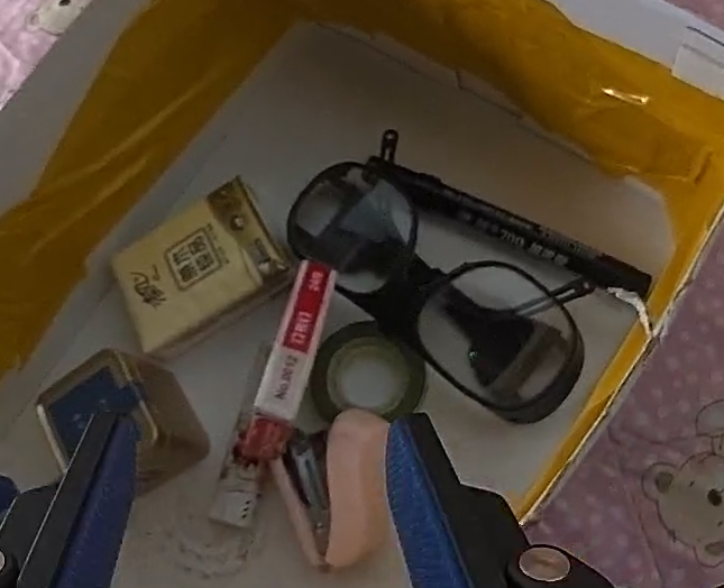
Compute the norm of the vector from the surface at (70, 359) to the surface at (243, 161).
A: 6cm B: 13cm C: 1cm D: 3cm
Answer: B
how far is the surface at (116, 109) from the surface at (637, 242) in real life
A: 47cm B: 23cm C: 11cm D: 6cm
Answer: B
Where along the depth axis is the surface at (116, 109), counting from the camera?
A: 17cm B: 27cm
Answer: B
